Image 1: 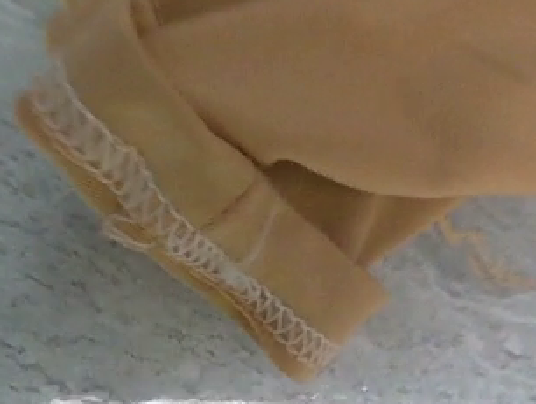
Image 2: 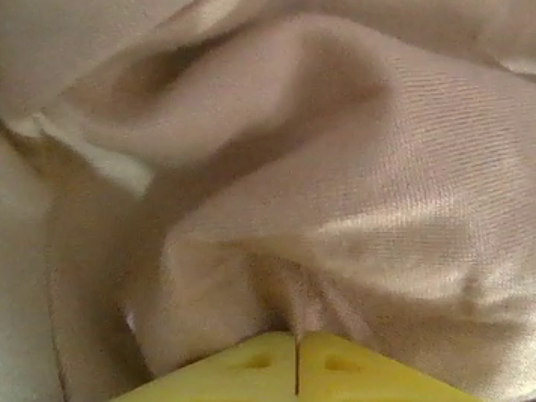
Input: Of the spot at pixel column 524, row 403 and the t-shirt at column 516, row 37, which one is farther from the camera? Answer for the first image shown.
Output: The spot at pixel column 524, row 403, I'd say.
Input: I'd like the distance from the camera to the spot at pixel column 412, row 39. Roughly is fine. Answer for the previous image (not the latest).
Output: Roughly 12cm.
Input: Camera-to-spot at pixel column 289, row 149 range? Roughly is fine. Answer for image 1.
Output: That's 12cm.
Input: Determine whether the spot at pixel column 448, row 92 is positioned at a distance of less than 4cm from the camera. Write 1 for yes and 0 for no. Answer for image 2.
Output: 0
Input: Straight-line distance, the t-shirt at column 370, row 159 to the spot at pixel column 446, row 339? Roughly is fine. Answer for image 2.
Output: Around 3cm.
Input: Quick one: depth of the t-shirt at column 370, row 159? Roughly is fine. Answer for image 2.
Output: I'd say 7cm.
